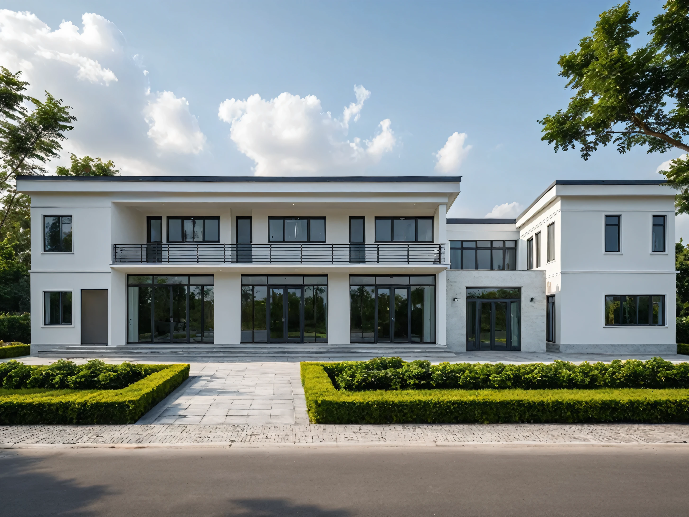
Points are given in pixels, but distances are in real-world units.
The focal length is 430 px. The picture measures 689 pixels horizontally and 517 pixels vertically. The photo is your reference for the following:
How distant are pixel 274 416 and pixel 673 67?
12.3 m

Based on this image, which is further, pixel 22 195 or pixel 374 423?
pixel 22 195

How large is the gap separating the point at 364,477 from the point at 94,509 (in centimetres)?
322

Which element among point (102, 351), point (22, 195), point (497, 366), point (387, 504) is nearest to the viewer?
point (387, 504)

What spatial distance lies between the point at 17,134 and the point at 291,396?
16653mm

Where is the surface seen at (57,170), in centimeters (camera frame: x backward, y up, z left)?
(-2986, 612, 2003)

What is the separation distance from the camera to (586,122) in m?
11.6

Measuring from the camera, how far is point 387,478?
5.73 m

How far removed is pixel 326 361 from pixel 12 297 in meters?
25.7

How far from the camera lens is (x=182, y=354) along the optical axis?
17063mm

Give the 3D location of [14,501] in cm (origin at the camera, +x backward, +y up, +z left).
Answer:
(-500, -285, 386)

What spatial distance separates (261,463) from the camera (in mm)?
6210

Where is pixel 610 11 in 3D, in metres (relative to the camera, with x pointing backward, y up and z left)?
(-10.41, 5.95, -6.40)

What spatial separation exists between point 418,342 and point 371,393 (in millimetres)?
10032

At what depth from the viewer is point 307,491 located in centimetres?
529

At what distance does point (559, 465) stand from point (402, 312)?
12.3 metres

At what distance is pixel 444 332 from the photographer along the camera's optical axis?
58.5ft

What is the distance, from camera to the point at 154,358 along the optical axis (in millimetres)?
16370

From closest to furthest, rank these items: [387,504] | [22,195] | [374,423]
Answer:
1. [387,504]
2. [374,423]
3. [22,195]

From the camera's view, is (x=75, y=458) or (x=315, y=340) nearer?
(x=75, y=458)

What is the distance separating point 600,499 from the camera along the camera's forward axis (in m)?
5.17

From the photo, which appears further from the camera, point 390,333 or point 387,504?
point 390,333

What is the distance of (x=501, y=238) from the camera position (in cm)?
2508
